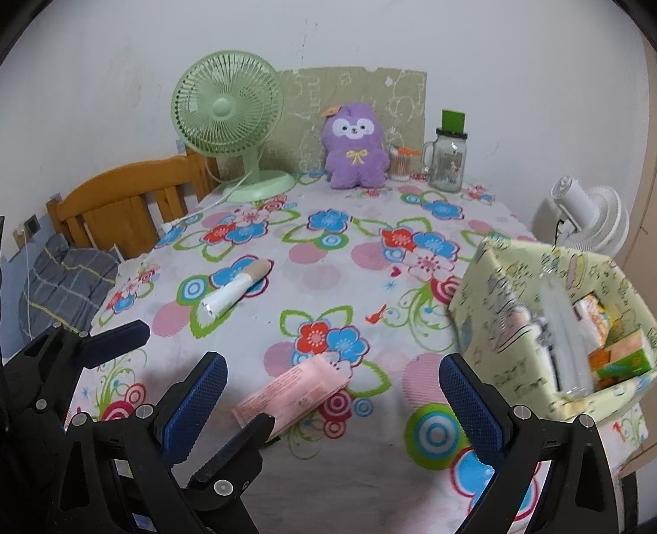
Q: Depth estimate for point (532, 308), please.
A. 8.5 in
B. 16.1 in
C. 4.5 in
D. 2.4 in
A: A
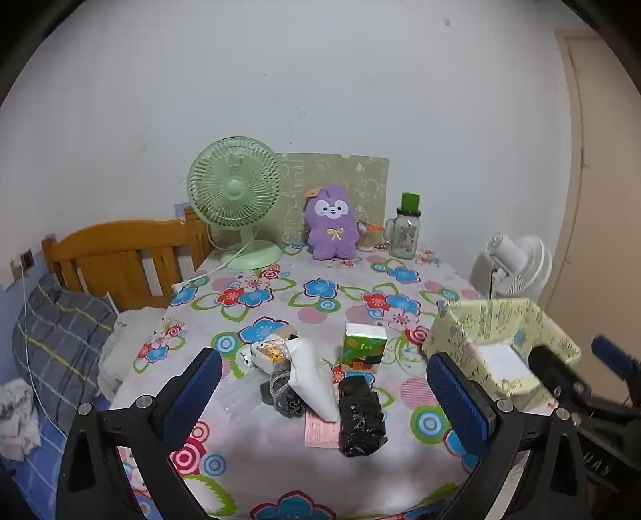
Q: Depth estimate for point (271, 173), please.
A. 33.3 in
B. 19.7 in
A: B
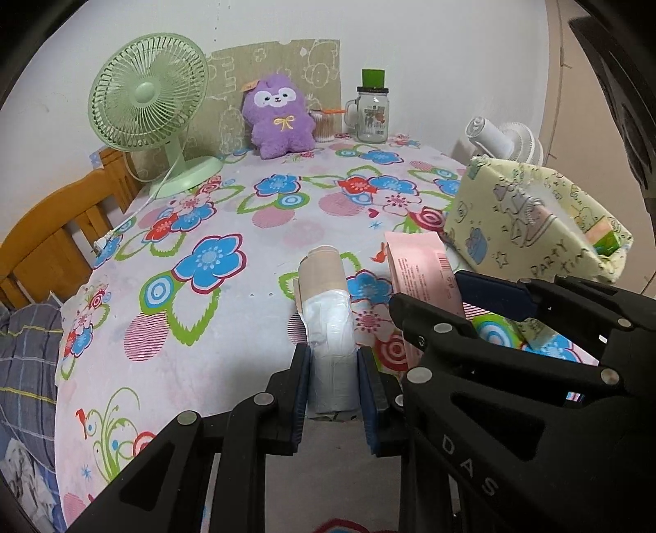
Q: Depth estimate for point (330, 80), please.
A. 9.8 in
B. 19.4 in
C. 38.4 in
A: B
